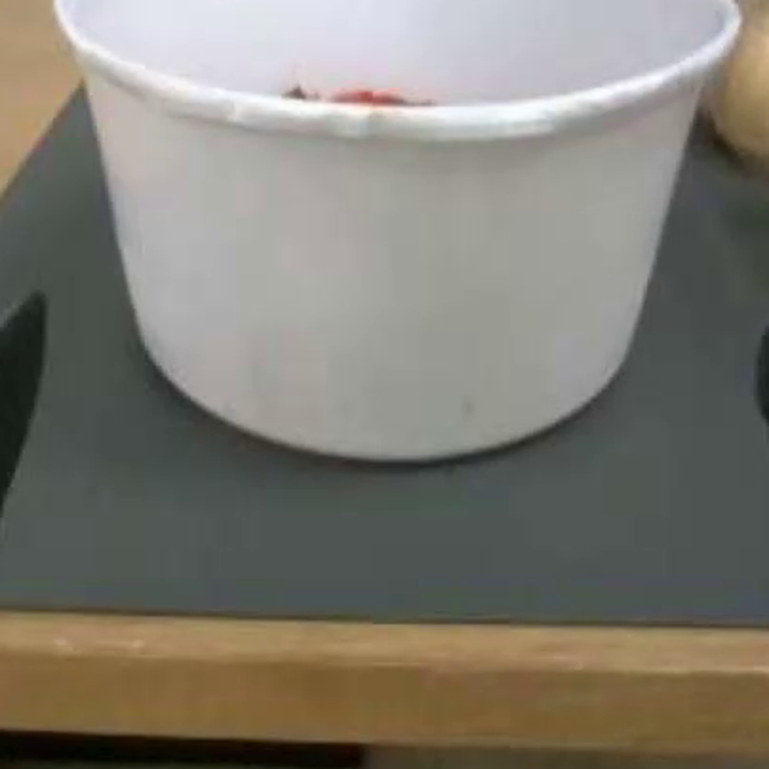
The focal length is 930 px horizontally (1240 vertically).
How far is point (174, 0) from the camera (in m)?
0.379
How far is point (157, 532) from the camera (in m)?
0.271
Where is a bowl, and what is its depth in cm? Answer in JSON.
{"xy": [400, 200], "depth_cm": 23.7}
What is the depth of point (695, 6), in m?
0.316
